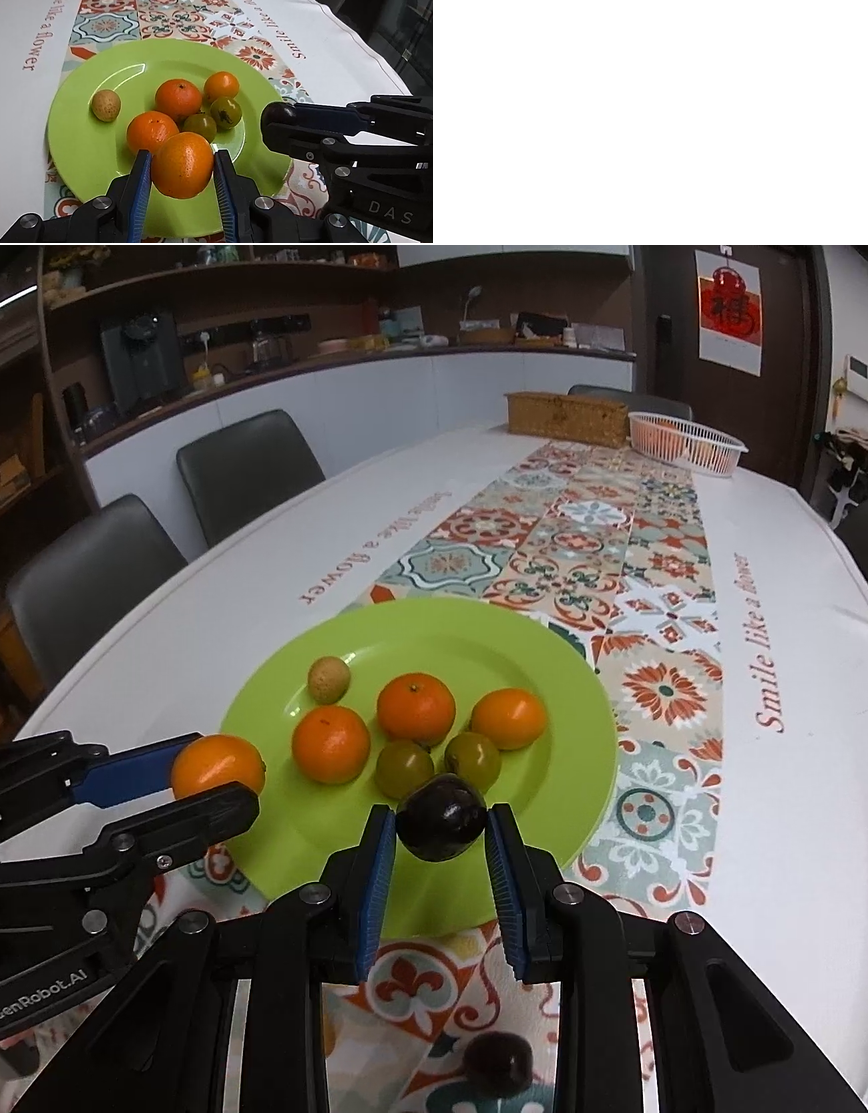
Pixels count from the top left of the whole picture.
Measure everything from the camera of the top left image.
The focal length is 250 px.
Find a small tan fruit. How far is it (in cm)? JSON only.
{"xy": [105, 105], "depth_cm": 20.3}
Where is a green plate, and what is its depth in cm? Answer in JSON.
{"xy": [88, 134], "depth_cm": 19.5}
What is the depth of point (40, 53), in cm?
28.5
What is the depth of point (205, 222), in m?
0.148
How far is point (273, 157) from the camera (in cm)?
19.3
